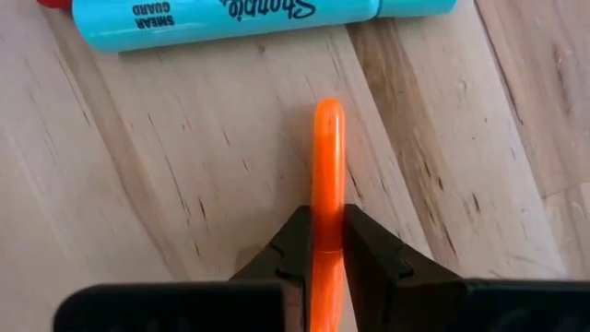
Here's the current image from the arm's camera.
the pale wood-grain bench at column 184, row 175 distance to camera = 9.2 centimetres
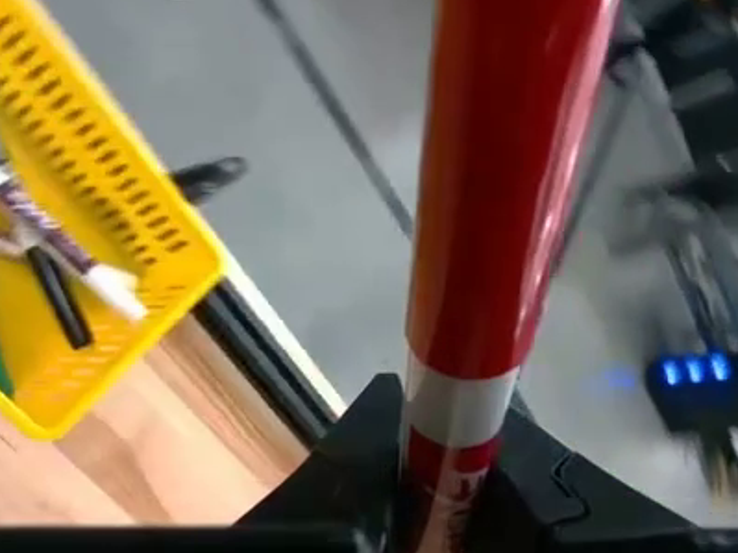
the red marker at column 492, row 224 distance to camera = 4.9 centimetres
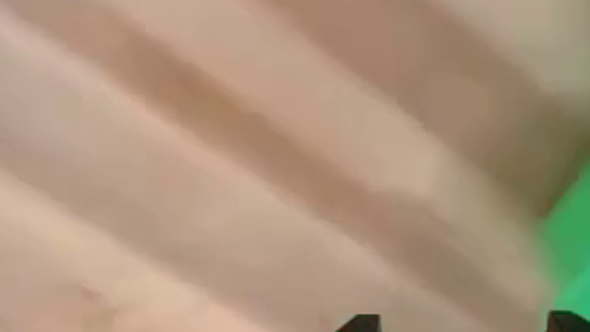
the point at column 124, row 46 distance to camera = 20.4 centimetres
